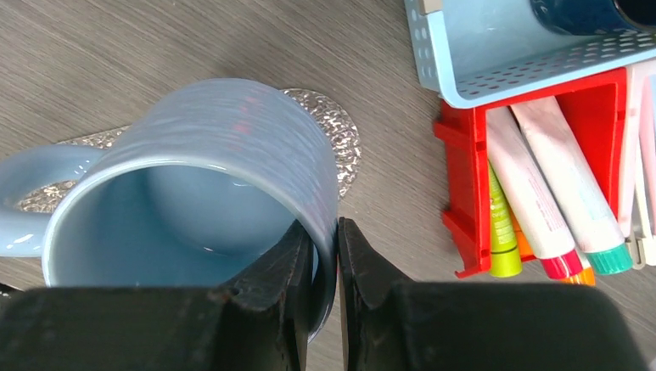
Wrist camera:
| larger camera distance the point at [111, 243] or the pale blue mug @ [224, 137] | the point at [111, 243] |
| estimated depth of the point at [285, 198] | 4.2 in |
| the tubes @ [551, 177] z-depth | 11.5 in |
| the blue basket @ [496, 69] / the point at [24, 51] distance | 14.7 in |
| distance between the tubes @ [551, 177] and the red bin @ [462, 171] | 2.7 in |
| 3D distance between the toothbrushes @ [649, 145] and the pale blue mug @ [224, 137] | 15.6 in |
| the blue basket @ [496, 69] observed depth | 12.1 in |
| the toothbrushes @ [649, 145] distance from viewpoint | 13.1 in |
